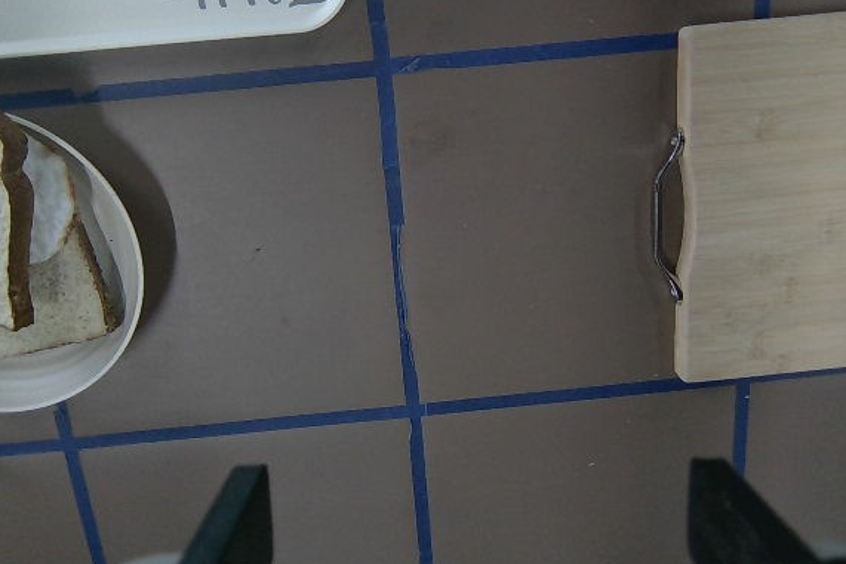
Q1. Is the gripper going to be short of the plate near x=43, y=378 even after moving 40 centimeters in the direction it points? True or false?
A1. false

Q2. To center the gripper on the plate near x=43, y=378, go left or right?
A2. Should be left.

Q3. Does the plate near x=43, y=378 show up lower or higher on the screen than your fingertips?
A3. In the camera image, the plate near x=43, y=378 appears higher than the fingertips.

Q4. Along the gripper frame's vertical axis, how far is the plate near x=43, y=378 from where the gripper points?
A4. The gripper should go 7.3 centimeters down.

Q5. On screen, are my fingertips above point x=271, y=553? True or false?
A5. True.

